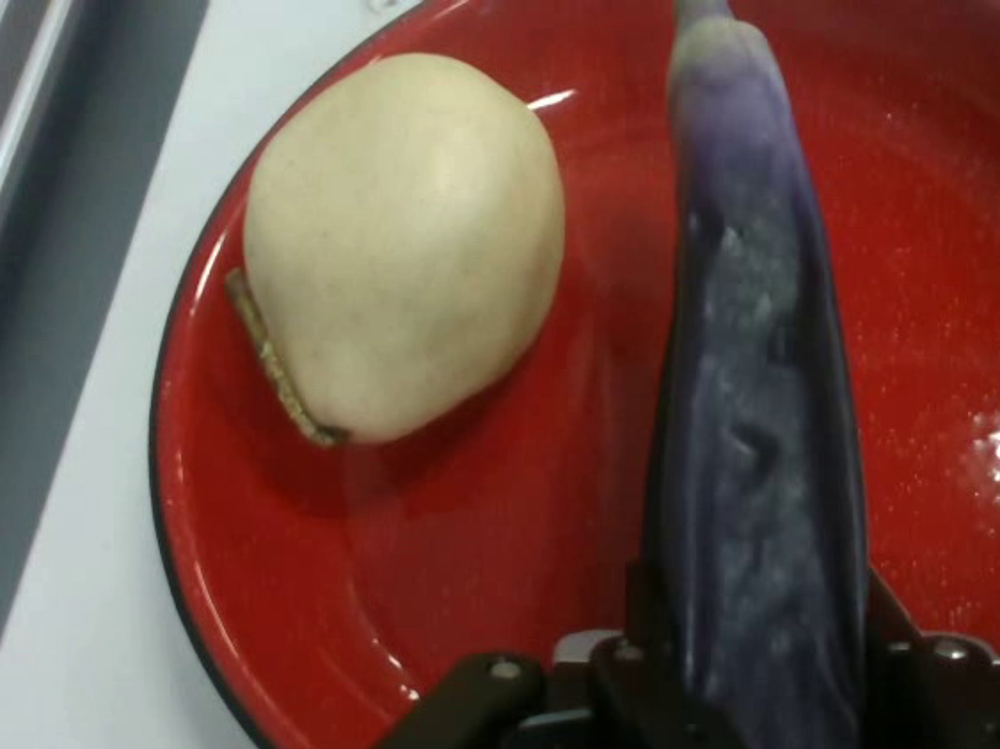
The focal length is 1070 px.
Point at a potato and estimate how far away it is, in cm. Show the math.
Position in the image: (404, 245)
Endpoints: (251, 336), (552, 145)
Apparent span = sqrt((552 - 251)**2 + (336 - 145)**2) = 356 px
True span ~ 8.1 cm
Distance = focal length * true span / apparent span = 1070 * 8.1 / 356 = 24.3 cm
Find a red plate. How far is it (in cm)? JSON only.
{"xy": [482, 535], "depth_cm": 26.2}
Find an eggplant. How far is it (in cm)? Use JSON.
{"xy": [762, 515], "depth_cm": 16.0}
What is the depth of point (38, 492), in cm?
29.1
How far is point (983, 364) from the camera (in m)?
0.254
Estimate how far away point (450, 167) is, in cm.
22.8
